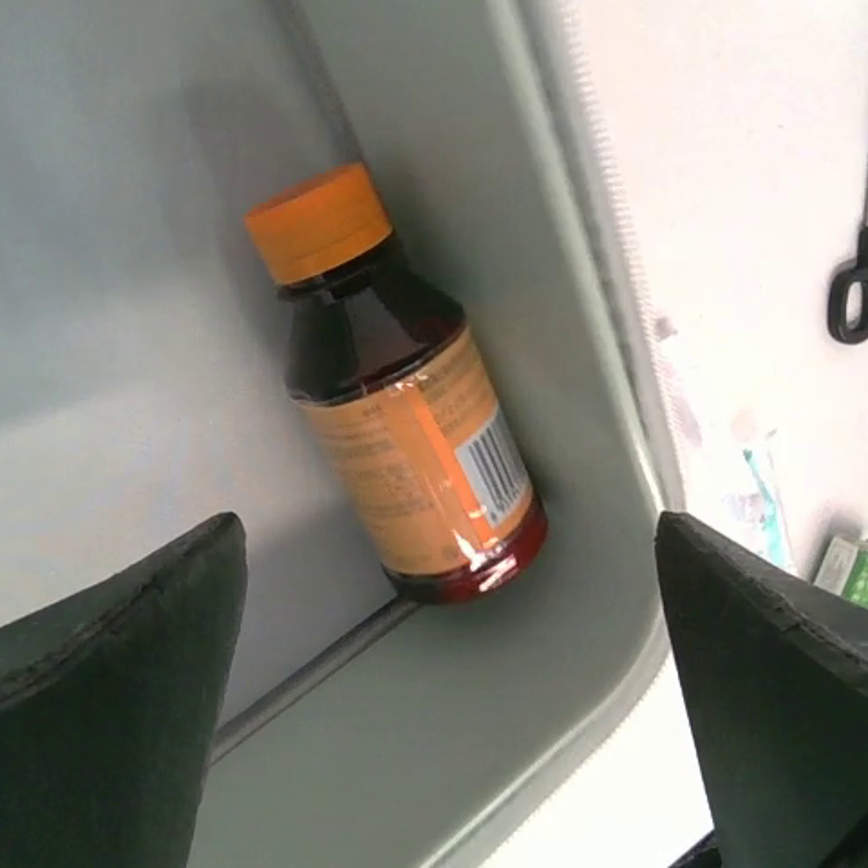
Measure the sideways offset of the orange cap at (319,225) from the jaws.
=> left: 0.027 meters
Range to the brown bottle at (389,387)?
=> around 0.164 meters
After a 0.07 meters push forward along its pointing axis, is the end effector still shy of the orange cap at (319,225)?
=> no
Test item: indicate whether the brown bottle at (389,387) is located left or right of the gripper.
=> left
